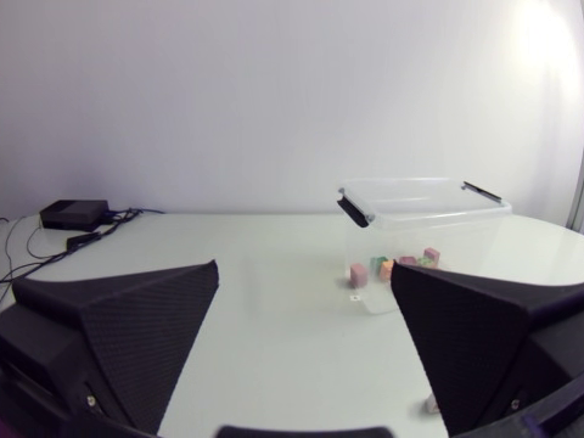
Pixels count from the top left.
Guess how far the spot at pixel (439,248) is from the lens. 14.5 inches
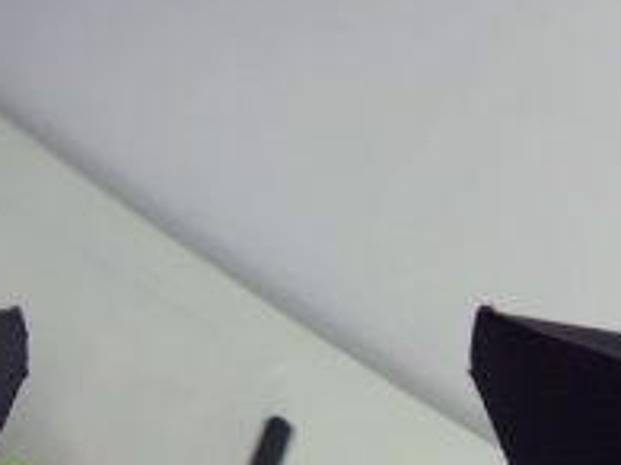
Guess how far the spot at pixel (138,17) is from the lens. 21.7 inches
